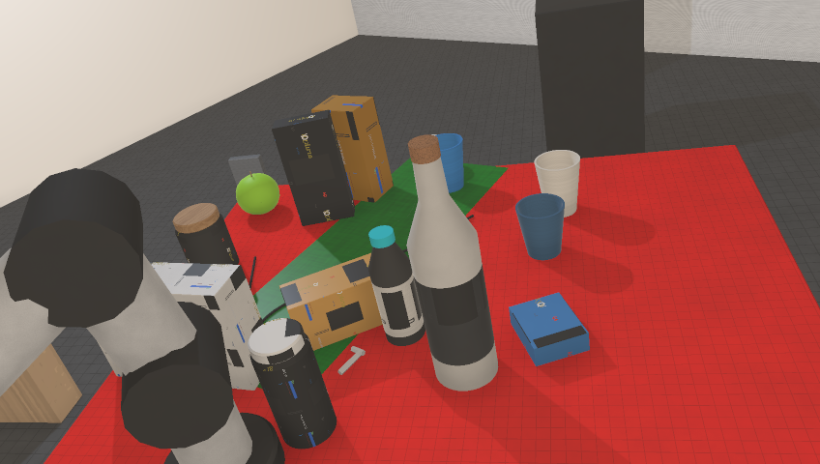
the cup @ x=541, y=229 breadth (metres): 0.057
true length of the cup @ x=541, y=229 (metres): 0.095
object width the box @ x=548, y=329 (metres): 0.073
the bottle @ x=395, y=289 depth from viewpoint (metres): 0.822
